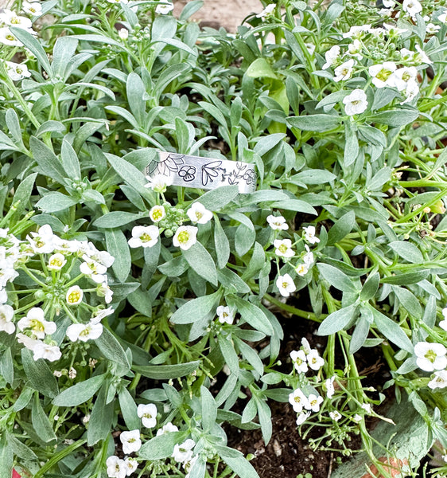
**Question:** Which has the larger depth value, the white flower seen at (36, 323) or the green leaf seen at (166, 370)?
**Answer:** the green leaf

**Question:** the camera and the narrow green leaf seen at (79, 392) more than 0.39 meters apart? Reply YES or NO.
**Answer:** NO

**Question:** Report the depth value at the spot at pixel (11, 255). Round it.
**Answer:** about 0.14 meters

